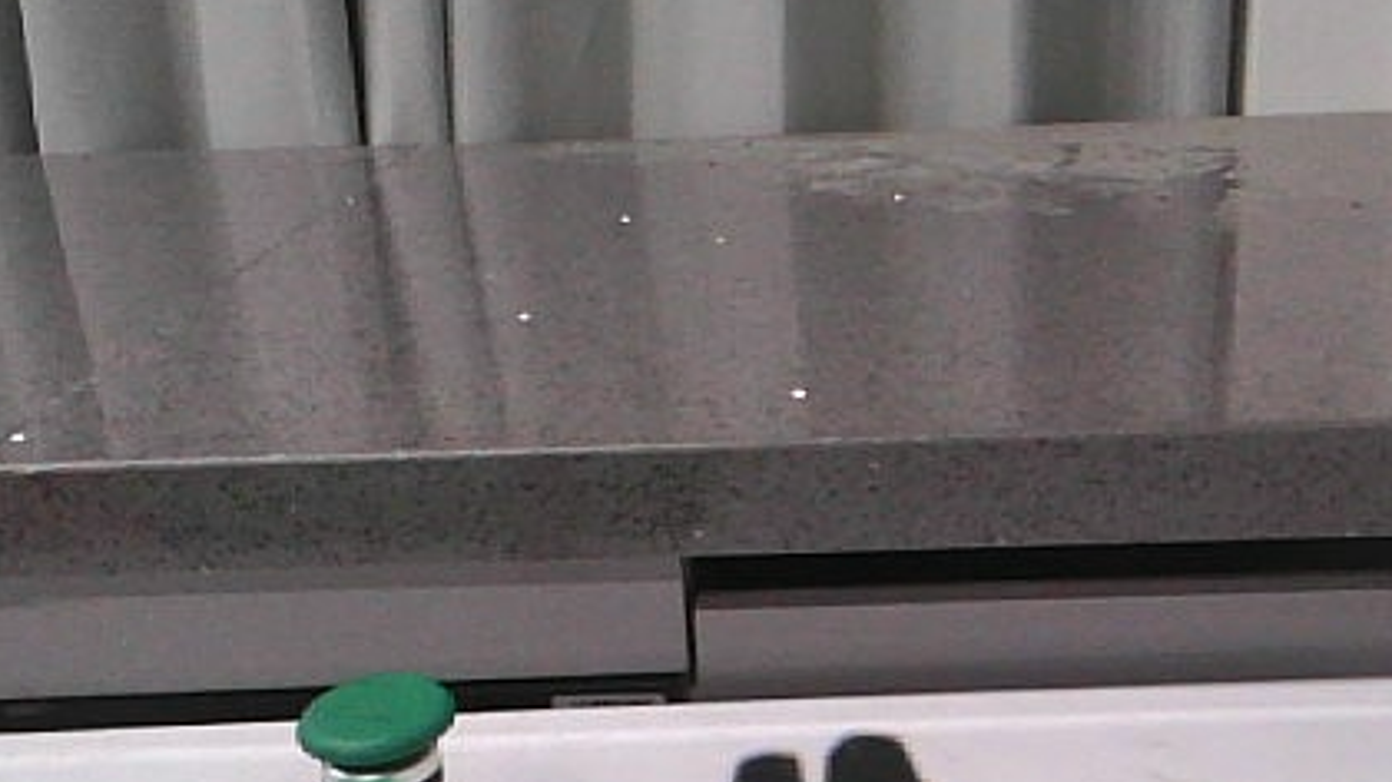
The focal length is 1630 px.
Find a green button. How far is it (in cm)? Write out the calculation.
Pixel: (376, 724)
Edge pixels: (298, 738), (450, 705)
Size in pixels = sqrt((450 - 298)^2 + (738 - 705)^2) = 156 px
Actual size ≈ 3.7 cm
Depth = focal length * actual size / size in pixels = 1630 * 3.7 / 156 = 38.7 cm
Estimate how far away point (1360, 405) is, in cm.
54.7
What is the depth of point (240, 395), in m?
0.590
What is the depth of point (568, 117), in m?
1.148
